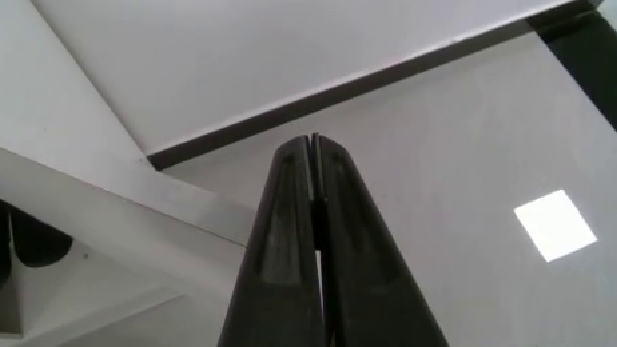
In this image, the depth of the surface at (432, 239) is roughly 0.959 m.
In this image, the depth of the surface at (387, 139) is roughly 1.035 m.
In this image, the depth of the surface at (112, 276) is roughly 0.781 m.
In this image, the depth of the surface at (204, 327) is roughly 0.894 m.
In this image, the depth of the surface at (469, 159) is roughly 1.023 m.
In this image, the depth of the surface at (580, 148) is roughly 1.034 m.
